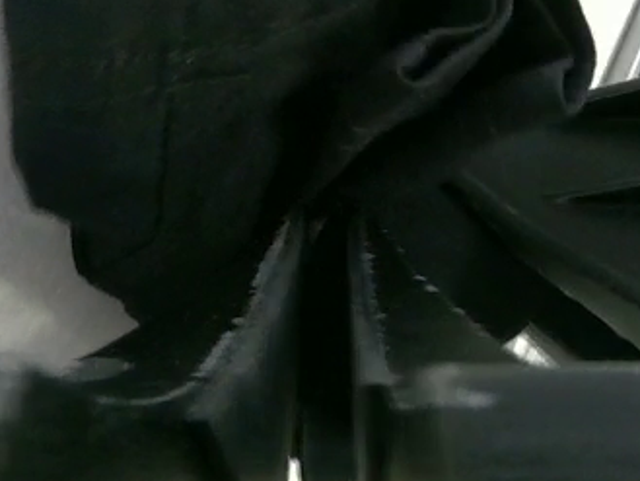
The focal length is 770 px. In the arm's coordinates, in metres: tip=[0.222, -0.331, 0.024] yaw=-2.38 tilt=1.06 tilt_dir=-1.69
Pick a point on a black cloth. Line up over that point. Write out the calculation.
Black cloth: pixel (286, 14)
Going straight down, the gripper lands at: (284, 204)
Error right in the picture ≈ -0.026 m
Error up in the picture ≈ 0.044 m
Picture right, in the arm's axes = (cos(yaw), sin(yaw)) = (cos(-2.38), sin(-2.38)) = (-0.724, -0.690)
Picture up, in the arm's axes = (-sin(yaw), cos(yaw)) = (0.690, -0.724)
Move = error right * picture right + error up * picture up = -0.026 * (-0.724, -0.690) + 0.044 * (0.690, -0.724) = (0.049, -0.014) m
Goal = tip + move = (0.222, -0.331) + (0.049, -0.014) = (0.271, -0.345) m
Length of the move = sqrt(0.049^2 + (-0.014)^2) = 0.051 m
Lined up already (within 0.02 m)? 0.051 >= 0.02, so no
